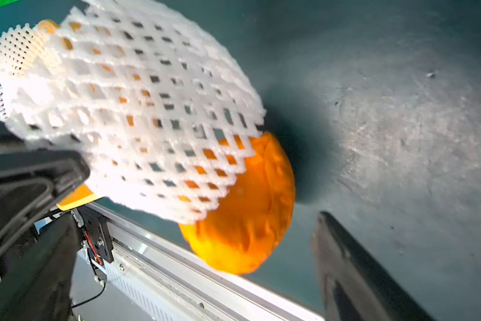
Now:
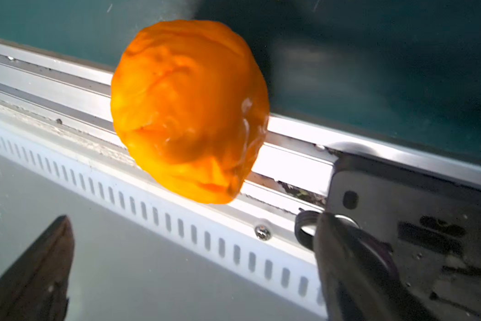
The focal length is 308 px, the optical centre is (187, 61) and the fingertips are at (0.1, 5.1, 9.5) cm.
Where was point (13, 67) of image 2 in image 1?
[167, 256]
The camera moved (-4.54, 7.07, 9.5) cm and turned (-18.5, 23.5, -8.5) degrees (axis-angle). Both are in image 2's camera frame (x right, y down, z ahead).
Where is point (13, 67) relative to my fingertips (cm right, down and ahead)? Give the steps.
In image 1: (167, 256)
Lens distortion: small, but non-square pixels can throw off triangulation
Estimated depth ≈ 26.5 cm
Right of the camera = (x - centre x) * depth / focal length = (13 - 187) * 26.5 / 308 = -15.0 cm
Down from the camera = (y - centre y) * depth / focal length = (67 - 61) * 26.5 / 308 = 0.5 cm
Offset = (right, down, depth) - fingertips = (-15.0, 0.5, 26.5) - (0.1, 5.1, 9.5) = (-15.1, -4.6, 17.0) cm
Between the fingers? no
